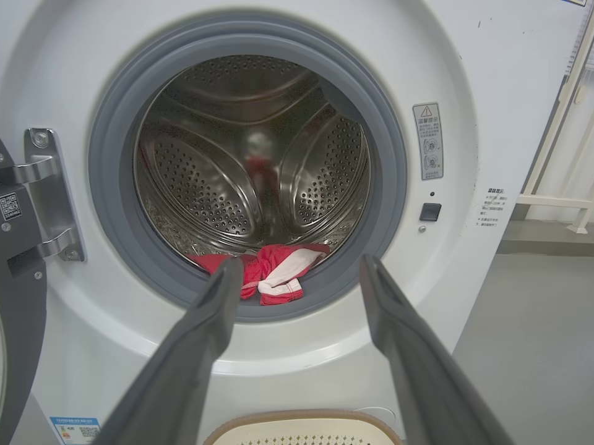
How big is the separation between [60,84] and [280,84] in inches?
16.06

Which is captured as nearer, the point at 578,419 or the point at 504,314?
the point at 578,419

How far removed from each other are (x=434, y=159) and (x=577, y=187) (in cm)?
171.1

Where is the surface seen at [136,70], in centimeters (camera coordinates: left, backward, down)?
(14.4, -27.4, -13.6)

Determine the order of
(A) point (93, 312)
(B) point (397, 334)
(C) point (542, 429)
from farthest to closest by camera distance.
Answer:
(C) point (542, 429) → (A) point (93, 312) → (B) point (397, 334)

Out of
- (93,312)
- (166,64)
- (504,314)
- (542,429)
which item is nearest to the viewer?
(166,64)

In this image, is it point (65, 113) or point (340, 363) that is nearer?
point (65, 113)

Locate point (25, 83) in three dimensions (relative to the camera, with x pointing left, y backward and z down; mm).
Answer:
(241, -265, -125)

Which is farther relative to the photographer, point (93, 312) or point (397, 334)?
point (93, 312)

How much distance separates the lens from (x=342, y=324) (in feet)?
1.379

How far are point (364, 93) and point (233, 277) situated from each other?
0.864ft

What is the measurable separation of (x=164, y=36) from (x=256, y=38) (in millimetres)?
81

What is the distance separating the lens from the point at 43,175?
28.3 centimetres

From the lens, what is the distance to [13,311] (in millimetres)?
258

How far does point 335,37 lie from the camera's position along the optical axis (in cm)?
28.1

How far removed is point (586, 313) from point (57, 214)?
1.476 m

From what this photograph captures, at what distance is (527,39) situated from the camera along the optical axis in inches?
11.06

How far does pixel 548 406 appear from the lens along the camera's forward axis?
653 mm

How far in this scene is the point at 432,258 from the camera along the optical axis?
388 mm

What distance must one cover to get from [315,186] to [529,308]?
0.908m

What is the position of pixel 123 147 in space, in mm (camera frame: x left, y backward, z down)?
(172, -302, -74)

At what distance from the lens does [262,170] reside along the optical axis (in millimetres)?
698

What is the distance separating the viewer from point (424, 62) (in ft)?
0.967
